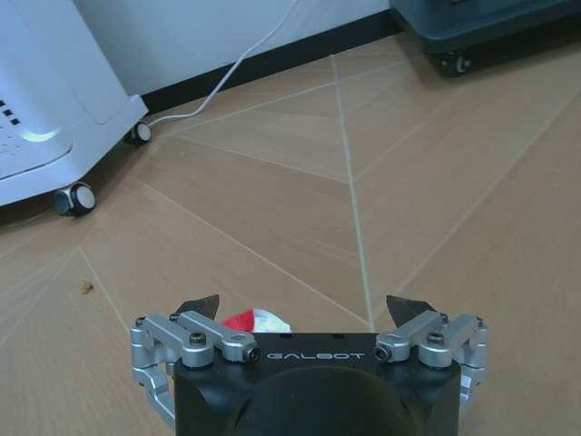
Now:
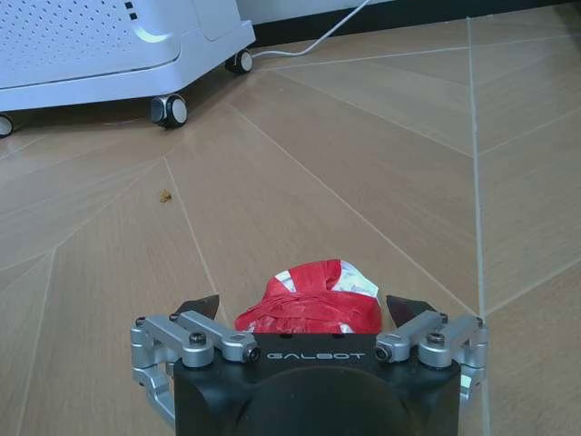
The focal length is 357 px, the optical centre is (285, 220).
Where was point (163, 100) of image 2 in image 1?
[66, 191]
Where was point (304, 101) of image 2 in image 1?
[204, 160]
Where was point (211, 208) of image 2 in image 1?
[133, 288]
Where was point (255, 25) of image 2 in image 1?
[145, 96]
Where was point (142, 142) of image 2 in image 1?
[53, 236]
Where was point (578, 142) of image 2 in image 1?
[423, 152]
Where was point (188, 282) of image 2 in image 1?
[122, 367]
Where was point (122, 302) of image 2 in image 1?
[59, 408]
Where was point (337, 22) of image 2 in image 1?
[221, 77]
